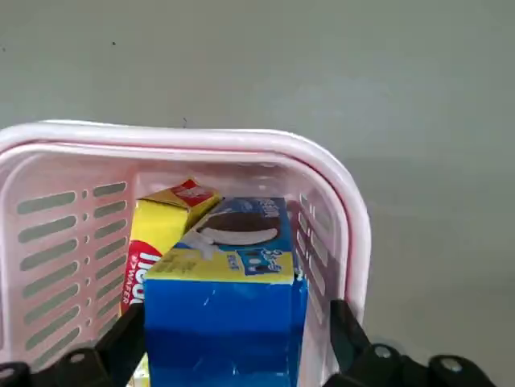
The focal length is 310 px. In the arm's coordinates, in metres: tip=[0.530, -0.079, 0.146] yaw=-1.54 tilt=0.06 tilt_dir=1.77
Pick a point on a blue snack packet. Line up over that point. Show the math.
Blue snack packet: pixel (228, 315)
Where the gripper would land: (241, 304)
Gap right in the picture ≈ -0.001 m
Gap up in the picture ≈ 0.012 m (measured in the arm's xy plane; from this camera angle, the point appears below the landing spot)
Picture right, in the arm's axes = (cos(yaw), sin(yaw)) = (cos(-1.54), sin(-1.54)) = (0.031, -1.000)
Picture up, in the arm's axes = (-sin(yaw), cos(yaw)) = (1.000, 0.031)
Move = gap right × picture right + gap up × picture up = -0.001 × (0.031, -1.000) + 0.012 × (1.000, 0.031) = (0.012, 0.001) m
Target = tip + move = (0.530, -0.079) + (0.012, 0.001) = (0.542, -0.078) m
Distance to move = √(0.012² + 0.001²) = 0.012 m
Already lined up (within 0.02 m)? 0.012 < 0.02, so yes
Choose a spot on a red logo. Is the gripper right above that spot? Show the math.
Red logo: pixel (138, 260)
Where the gripper would land: (241, 304)
Gap right in the picture ≈ -0.075 m
Gap up in the picture ≈ 0.004 m
Picture right, in the arm's axes = (cos(yaw), sin(yaw)) = (cos(-1.54), sin(-1.54)) = (0.031, -1.000)
Picture up, in the arm's axes = (-sin(yaw), cos(yaw)) = (1.000, 0.031)
Move = gap right × picture right + gap up × picture up = -0.075 × (0.031, -1.000) + 0.004 × (1.000, 0.031) = (0.002, 0.075) m
Target = tip + move = (0.530, -0.079) + (0.002, 0.075) = (0.532, -0.004) m
Distance to move = √(0.002² + 0.075²) = 0.075 m
Lined up (within 0.02 m)? 0.075 ≥ 0.02, so no
